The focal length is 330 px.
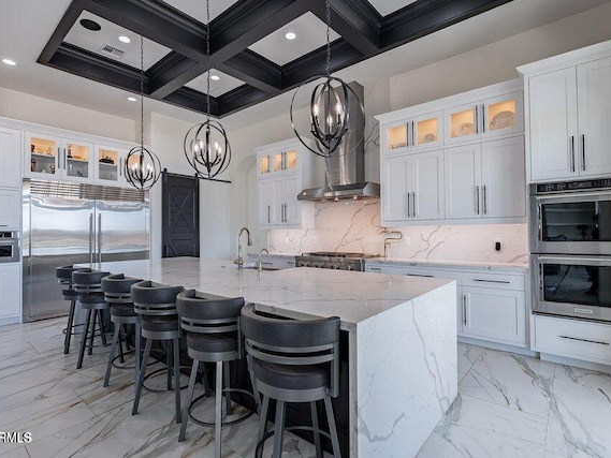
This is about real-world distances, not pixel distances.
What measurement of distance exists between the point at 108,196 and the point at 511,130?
5.68 meters

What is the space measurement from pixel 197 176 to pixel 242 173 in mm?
1168

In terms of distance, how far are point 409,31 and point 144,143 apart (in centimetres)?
481

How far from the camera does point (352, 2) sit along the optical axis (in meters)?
3.31

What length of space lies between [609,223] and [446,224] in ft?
4.76

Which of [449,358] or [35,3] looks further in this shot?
[35,3]

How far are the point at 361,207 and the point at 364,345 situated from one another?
152 inches

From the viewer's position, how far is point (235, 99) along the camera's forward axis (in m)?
5.66

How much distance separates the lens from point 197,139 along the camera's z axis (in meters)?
3.37

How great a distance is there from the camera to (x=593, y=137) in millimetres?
2936

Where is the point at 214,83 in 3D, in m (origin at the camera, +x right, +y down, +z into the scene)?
(-1.44, -2.29, 5.21)

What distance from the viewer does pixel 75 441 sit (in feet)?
6.45

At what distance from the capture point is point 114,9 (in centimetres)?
307

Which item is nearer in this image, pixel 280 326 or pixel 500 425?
pixel 280 326

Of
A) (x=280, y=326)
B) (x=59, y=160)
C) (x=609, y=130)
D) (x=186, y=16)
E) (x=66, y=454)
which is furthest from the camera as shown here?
(x=59, y=160)

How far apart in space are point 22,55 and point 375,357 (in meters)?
5.21

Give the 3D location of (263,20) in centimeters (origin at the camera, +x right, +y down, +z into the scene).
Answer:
(-42, -205, 328)

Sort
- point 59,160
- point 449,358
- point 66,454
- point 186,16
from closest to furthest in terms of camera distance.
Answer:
point 66,454 → point 449,358 → point 186,16 → point 59,160

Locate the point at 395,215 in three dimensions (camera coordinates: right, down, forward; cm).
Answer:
(118, -18, 441)

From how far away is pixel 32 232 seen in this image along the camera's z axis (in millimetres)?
4620

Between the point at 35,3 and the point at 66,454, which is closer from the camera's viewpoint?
the point at 66,454

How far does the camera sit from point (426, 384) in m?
1.97

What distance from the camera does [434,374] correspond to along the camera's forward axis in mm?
2069
